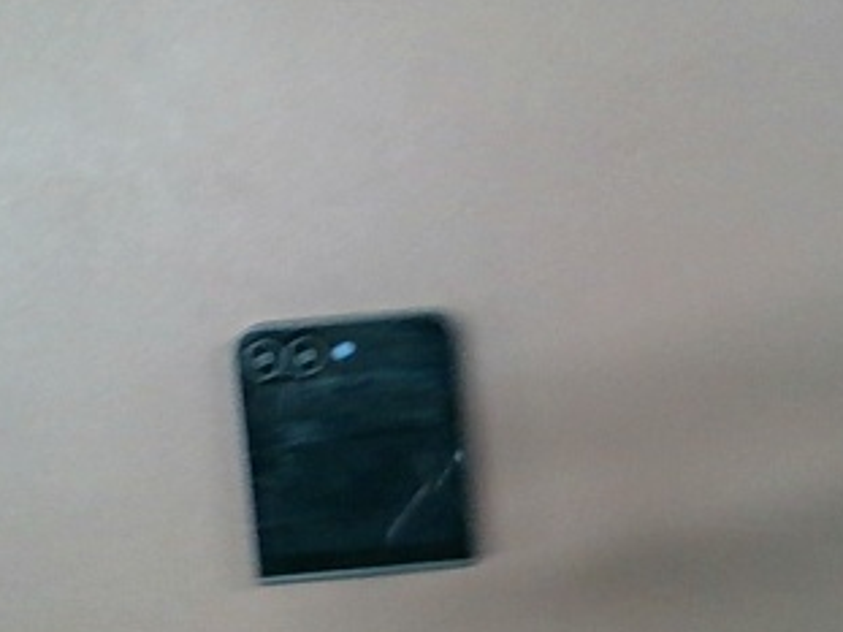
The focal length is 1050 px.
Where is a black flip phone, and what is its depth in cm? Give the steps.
Position in the image: (359, 478)
Edge pixels: (343, 317), (366, 574)
Apparent size = sqrt((366 - 343)**2 + (574 - 317)**2) = 258 px
Real size ~ 8.5 cm
Depth = focal length * real size / apparent size = 1050 * 8.5 / 258 = 34.6 cm
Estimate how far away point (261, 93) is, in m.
0.336
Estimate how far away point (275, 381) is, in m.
0.342
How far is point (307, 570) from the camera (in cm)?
34.8
